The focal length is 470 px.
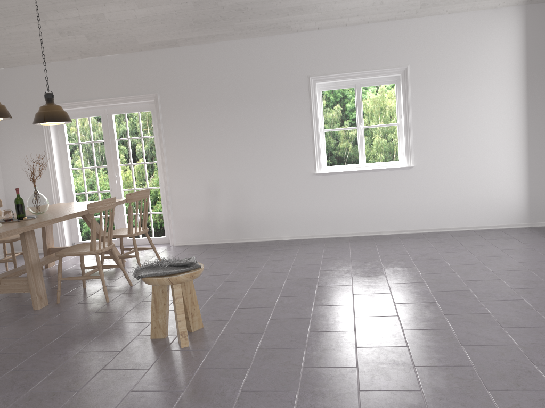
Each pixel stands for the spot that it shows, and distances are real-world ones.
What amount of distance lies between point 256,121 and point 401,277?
2.94 m

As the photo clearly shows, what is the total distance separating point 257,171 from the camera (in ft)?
20.5

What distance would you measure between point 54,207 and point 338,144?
3.61 m

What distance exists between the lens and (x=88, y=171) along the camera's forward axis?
6815 millimetres

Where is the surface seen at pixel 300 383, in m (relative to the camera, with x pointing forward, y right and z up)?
(2.48, 0.15, -0.94)

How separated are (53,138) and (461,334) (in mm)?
5958

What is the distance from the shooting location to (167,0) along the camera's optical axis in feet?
18.2

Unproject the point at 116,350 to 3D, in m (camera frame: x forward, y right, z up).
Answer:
(3.11, -1.02, -0.97)

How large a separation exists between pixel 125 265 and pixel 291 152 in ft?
8.16

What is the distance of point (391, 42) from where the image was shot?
5.78 metres

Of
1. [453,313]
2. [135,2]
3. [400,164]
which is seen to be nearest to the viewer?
[453,313]

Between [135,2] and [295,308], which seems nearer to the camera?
[295,308]

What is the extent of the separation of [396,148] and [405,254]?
1718 millimetres

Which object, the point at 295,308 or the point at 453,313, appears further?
the point at 295,308

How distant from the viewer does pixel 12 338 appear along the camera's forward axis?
138 inches

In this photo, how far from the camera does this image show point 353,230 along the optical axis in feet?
20.2

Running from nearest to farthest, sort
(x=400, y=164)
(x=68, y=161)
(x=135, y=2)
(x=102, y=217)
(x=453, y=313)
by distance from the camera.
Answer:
(x=453, y=313), (x=102, y=217), (x=135, y=2), (x=400, y=164), (x=68, y=161)

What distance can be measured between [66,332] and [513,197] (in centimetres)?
515

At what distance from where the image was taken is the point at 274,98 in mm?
6076

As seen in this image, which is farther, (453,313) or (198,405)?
(453,313)

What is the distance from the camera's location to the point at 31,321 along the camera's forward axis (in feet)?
12.7

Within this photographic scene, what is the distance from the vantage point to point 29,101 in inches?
259

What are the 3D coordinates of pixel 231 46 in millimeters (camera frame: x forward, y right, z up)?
(6071, -527, 2026)
